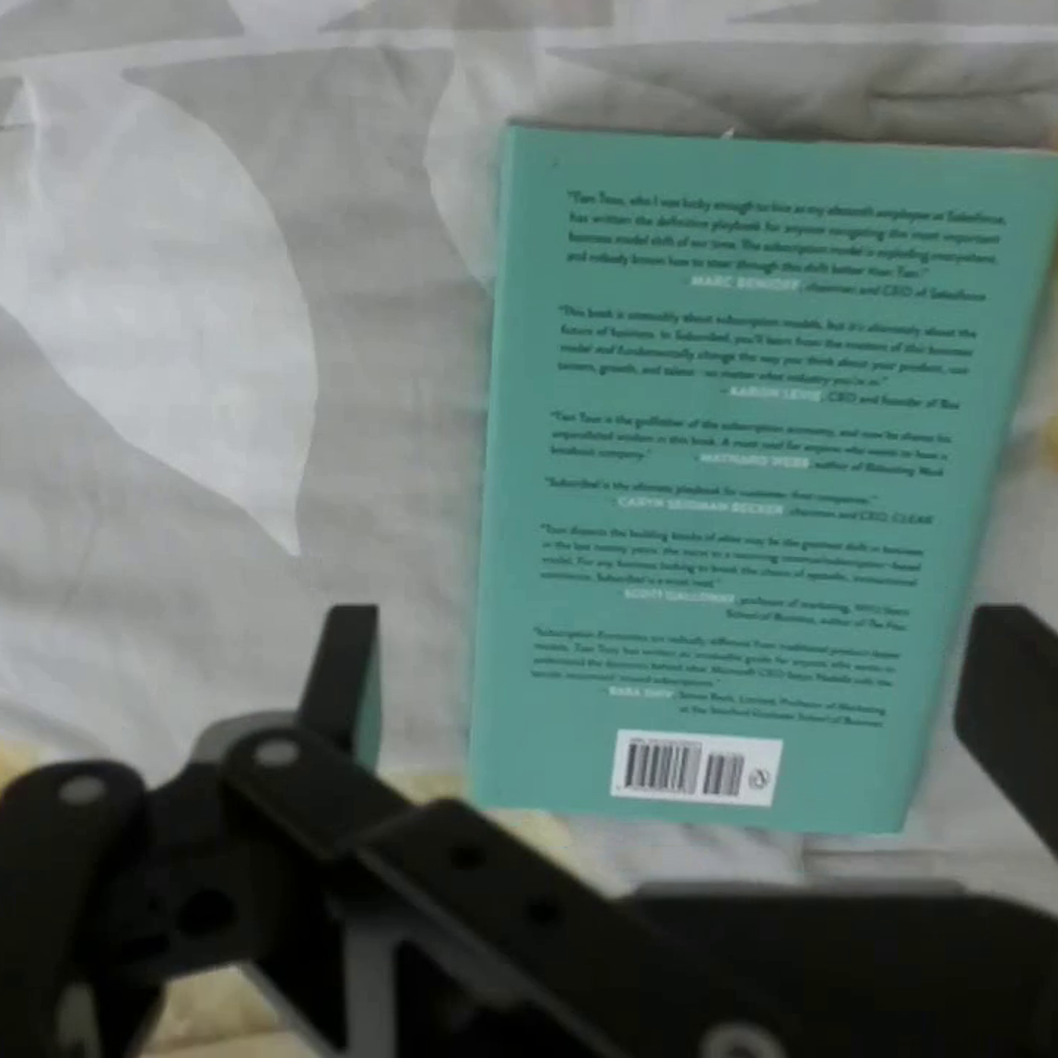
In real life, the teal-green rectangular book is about 24 centimeters long.
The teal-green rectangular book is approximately 16 centimeters in width.
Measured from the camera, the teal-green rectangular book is 35 centimeters away.
